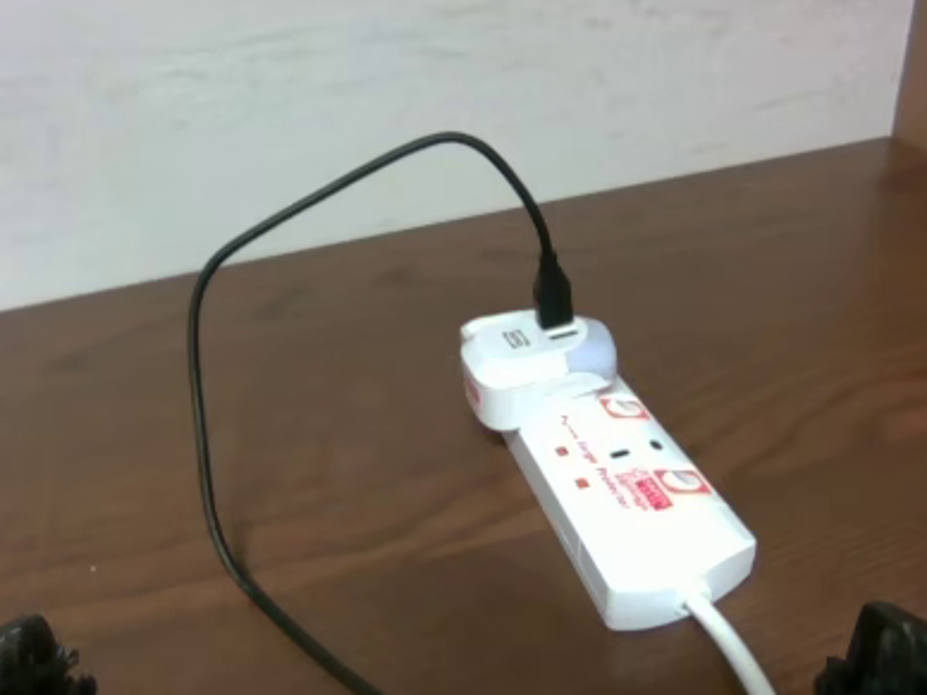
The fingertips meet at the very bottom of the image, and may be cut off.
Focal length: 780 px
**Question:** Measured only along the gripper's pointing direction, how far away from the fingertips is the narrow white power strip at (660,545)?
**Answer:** 163 mm.

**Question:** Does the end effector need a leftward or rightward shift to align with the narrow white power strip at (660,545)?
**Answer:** Right.

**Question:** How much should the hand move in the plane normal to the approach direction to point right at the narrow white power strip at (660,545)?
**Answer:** Right: 80 mm; down: 93 mm.

